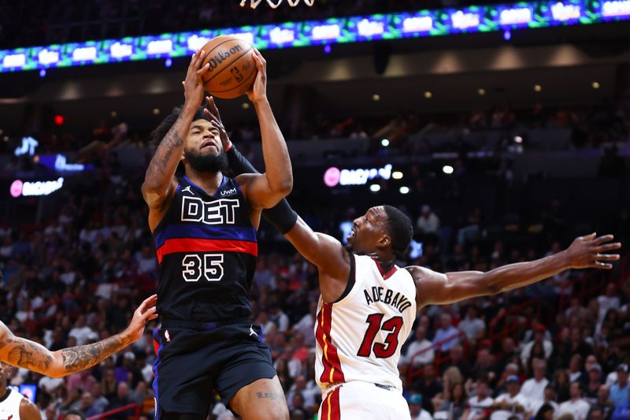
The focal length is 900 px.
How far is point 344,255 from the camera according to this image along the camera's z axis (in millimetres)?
5441

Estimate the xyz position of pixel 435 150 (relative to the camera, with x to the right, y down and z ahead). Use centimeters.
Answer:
(282, -141, 2120)

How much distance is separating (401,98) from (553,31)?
634 centimetres

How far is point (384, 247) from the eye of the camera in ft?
18.5

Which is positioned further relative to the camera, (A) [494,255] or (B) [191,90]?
(A) [494,255]

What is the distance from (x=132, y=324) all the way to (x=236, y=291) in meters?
0.76

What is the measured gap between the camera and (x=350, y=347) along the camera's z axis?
5.35 m

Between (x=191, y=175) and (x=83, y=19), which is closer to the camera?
(x=191, y=175)

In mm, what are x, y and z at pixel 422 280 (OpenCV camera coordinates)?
(675, 445, 5664)

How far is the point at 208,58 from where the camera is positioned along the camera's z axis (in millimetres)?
5059

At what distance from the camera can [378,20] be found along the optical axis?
72.4 ft

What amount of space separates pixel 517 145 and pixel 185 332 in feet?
56.8

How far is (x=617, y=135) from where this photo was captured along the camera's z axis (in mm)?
20875

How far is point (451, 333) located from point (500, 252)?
3084 mm

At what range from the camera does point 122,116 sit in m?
30.9

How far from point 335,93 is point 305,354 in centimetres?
1414

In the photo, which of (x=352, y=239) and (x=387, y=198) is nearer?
(x=352, y=239)

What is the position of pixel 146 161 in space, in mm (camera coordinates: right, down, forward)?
(-4684, -1360, 25141)

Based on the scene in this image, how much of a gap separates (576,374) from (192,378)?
843 cm

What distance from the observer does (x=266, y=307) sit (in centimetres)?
1692

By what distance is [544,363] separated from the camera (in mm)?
12422

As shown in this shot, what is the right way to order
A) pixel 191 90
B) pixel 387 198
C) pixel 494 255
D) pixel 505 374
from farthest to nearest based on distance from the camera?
pixel 387 198
pixel 494 255
pixel 505 374
pixel 191 90

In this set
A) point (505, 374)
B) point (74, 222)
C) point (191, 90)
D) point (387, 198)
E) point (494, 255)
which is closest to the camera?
point (191, 90)
